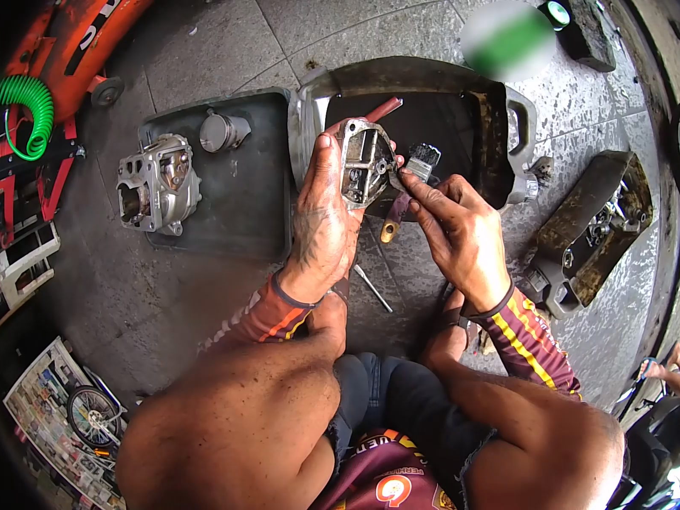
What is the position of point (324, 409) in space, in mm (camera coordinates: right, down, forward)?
(-14, 117, 173)

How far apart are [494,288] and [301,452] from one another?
217 millimetres

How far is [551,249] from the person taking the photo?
313mm

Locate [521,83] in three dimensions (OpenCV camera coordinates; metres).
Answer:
(0.295, -0.291, 0.287)

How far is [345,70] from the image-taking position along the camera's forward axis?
0.27 metres

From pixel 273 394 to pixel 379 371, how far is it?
0.825ft

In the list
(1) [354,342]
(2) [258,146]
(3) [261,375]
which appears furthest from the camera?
(1) [354,342]

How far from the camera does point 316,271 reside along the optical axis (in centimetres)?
21.6

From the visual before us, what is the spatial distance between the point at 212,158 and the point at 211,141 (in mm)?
57

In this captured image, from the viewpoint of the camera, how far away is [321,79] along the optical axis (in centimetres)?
28.5

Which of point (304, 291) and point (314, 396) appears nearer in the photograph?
point (314, 396)

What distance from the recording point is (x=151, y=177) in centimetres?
30.0

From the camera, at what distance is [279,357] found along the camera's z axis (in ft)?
0.68

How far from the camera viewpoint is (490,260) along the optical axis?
212 millimetres

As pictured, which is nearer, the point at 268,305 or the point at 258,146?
the point at 268,305

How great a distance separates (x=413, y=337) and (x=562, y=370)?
0.31 m

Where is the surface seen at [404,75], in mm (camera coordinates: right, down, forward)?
(82, -243, 286)

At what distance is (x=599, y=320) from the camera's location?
0.40m

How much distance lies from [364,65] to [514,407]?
399mm

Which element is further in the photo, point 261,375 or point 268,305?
point 268,305

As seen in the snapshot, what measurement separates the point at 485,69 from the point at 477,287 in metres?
0.36

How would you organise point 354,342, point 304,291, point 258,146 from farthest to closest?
point 354,342 > point 258,146 > point 304,291

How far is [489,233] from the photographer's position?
20.5 cm
